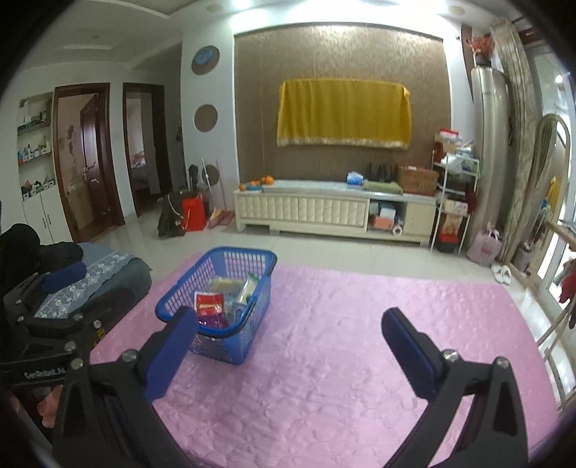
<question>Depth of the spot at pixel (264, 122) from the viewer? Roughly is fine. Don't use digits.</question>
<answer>one hundred seventy-nine centimetres</answer>
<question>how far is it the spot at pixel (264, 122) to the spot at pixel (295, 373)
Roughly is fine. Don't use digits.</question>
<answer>one hundred ninety-nine centimetres</answer>
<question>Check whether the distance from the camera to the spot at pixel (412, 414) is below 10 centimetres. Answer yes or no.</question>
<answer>no</answer>
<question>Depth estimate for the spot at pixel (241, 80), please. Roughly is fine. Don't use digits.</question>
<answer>one hundred sixty-four centimetres</answer>
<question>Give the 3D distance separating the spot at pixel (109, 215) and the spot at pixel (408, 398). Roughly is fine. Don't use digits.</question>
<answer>three hundred fifty-one centimetres</answer>
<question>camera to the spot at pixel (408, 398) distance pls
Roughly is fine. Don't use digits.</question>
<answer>twenty-seven centimetres</answer>
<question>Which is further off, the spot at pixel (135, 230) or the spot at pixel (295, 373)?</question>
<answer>the spot at pixel (135, 230)</answer>
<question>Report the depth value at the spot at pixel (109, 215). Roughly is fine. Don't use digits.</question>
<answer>two hundred thirty-three centimetres</answer>
